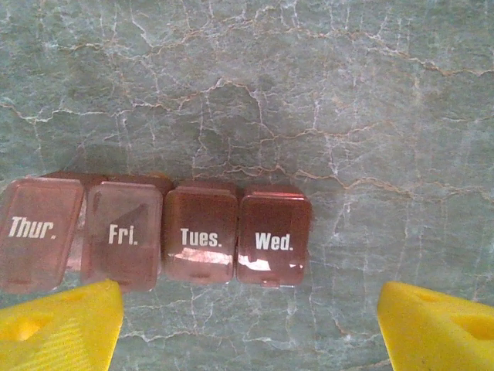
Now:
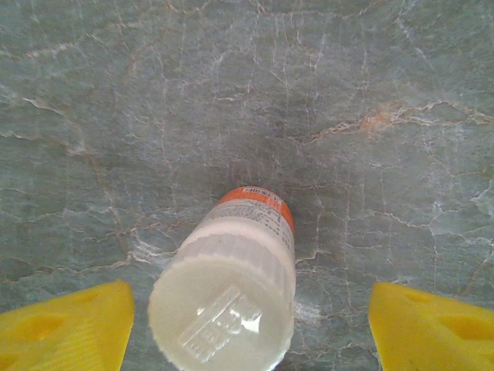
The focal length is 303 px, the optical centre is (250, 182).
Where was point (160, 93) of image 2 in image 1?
out of view
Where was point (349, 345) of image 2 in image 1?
[218, 84]
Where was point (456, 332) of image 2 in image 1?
on the gripper
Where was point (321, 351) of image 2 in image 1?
[183, 98]
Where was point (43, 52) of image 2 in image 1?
out of view
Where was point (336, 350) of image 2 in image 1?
[203, 94]
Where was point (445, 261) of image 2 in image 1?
out of view
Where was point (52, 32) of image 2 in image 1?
out of view
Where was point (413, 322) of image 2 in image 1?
on the gripper
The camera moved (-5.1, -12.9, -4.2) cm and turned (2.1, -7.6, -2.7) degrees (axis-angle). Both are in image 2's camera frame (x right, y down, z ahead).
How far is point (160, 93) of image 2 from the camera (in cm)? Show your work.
Match in image 1: out of view, so can't triangulate
Estimated depth ≈ 15.4 cm
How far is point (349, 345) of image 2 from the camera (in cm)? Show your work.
Match in image 1: (218, 84)
Lens distortion: small
Without the rotation = (218, 84) rotated by (-2.1, 7.6, 2.7) degrees = (263, 96)
Disparity in y = 96 − 345 = -249 px
Pixels from centre = 96 − 182 = -86 px
Depth = (focal length × move down − pixels from centre × move ahead) ÷ disparity = (303 × (-12.9) − (-86) × (-4.2)) ÷ (-249) = (-3908.7 − 361.2) ÷ (-249) = -4269.9 ÷ (-249) = 17.1 cm
